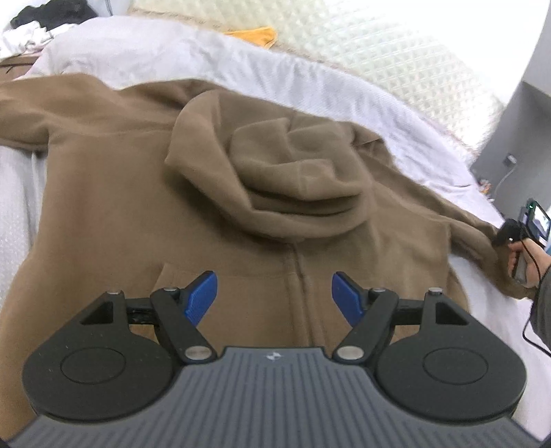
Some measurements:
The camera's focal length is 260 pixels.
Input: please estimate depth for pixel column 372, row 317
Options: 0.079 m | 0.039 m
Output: 0.079 m
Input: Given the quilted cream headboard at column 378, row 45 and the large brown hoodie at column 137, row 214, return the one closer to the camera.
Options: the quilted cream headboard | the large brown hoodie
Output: the large brown hoodie
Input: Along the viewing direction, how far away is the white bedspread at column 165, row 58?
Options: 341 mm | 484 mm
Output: 484 mm
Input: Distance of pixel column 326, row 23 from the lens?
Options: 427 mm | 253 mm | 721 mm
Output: 721 mm
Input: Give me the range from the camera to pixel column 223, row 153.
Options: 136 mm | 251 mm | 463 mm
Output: 251 mm
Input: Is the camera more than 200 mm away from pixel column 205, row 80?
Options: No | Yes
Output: Yes
